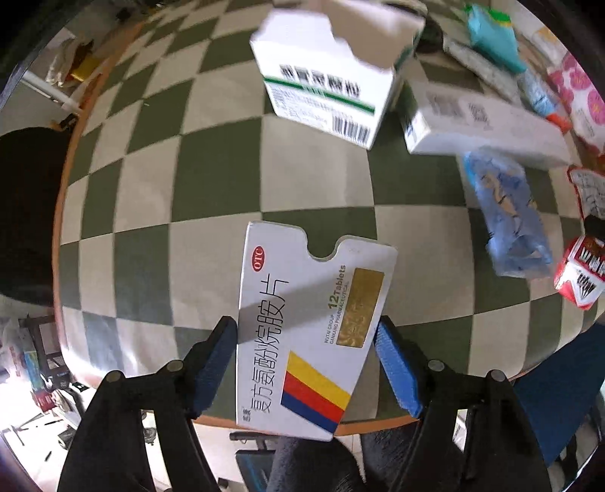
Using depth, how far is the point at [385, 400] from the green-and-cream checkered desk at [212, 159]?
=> That's roughly 27.1 cm.
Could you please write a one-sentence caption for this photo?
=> A two-fingered gripper reaches toward a white medicine packet on a green-and-cream checkered table.
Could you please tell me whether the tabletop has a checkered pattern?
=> Yes, it does.
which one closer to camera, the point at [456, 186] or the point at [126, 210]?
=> The point at [456, 186] is in front.
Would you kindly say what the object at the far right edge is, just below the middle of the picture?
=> A small red and white package
